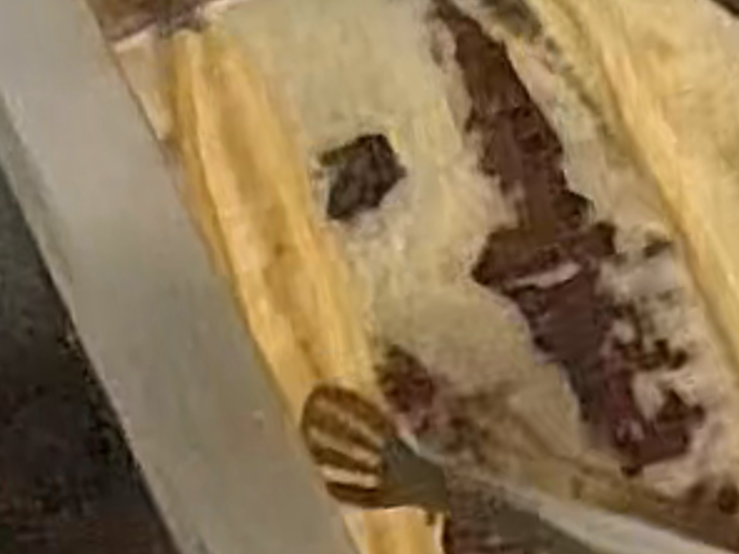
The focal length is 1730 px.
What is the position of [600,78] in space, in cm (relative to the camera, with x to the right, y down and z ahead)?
(10.3, -8.9, 78.5)

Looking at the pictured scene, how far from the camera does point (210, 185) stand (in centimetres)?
74.9

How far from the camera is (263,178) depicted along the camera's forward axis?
74.0 centimetres

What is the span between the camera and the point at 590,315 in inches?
29.85

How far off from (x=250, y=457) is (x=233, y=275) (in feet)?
0.550

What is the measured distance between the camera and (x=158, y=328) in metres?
0.592

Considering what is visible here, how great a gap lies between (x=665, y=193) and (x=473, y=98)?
0.095m

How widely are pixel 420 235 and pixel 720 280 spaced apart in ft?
0.428

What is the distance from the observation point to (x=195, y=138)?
2.479 feet

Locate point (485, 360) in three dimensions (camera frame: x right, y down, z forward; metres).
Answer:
(0.049, 0.036, 0.738)

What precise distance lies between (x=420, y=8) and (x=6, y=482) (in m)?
0.538

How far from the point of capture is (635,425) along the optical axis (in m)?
0.739

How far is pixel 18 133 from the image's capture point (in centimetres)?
61.1

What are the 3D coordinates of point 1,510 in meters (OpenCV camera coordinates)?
(-0.252, 0.160, 1.174)

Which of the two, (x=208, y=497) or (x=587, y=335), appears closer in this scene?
(x=208, y=497)

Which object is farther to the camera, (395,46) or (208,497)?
(395,46)

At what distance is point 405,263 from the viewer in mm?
749

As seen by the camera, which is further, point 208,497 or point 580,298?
point 580,298

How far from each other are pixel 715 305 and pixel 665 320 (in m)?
0.022

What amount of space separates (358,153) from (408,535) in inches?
6.89

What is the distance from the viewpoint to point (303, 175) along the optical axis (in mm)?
752
